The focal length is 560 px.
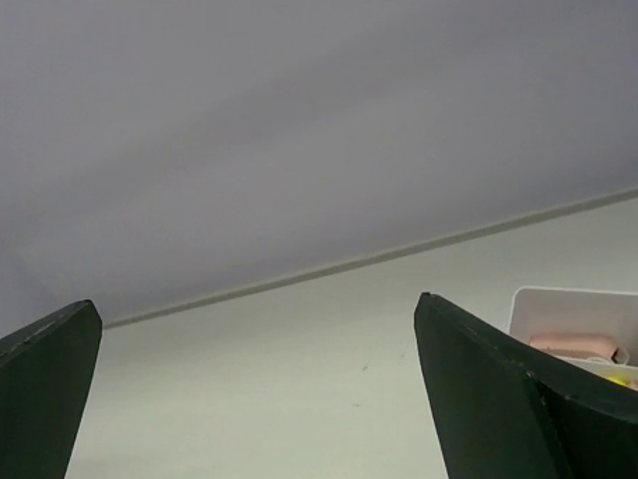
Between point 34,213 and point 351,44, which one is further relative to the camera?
point 34,213

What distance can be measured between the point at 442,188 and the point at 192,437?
462 millimetres

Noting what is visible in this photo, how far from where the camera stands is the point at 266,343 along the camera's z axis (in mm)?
755

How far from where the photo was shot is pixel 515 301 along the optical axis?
0.44 meters

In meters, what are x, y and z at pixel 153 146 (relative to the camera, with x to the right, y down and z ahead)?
(-0.243, -0.136, 0.792)

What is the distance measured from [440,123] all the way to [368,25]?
0.15 m

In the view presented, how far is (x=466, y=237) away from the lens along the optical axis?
0.78 metres

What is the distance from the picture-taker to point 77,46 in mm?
707

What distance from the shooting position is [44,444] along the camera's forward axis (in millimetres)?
109

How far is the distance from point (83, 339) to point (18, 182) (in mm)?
858

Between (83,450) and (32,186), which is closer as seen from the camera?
(83,450)

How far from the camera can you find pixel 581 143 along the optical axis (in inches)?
27.49

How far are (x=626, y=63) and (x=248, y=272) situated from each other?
0.59 meters

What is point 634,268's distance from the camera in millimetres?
595

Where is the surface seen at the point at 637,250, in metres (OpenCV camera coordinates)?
(0.338, 0.011, 0.613)

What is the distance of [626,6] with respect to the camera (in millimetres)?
594

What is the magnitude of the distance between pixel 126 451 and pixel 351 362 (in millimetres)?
321

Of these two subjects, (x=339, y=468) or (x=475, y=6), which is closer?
(x=339, y=468)

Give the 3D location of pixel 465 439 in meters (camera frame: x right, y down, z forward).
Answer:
(0.030, 0.041, 0.115)

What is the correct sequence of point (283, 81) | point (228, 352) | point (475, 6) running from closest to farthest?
point (475, 6)
point (283, 81)
point (228, 352)

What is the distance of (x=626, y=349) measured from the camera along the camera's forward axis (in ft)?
1.40

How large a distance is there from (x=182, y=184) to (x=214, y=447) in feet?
1.27

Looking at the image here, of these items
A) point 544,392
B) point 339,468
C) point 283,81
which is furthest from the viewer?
point 283,81
